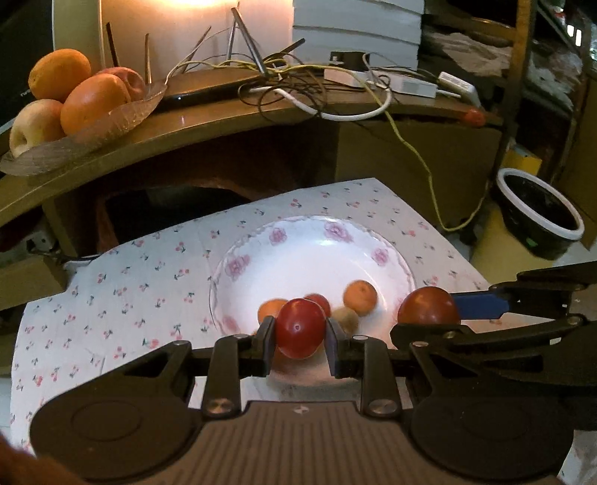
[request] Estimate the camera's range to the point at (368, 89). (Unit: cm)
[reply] 34
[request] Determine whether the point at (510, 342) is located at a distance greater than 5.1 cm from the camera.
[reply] Yes
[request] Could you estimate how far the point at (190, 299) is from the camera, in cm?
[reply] 27
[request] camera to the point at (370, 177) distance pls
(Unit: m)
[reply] 0.43
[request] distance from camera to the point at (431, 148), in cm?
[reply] 43
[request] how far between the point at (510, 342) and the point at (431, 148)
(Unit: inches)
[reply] 17
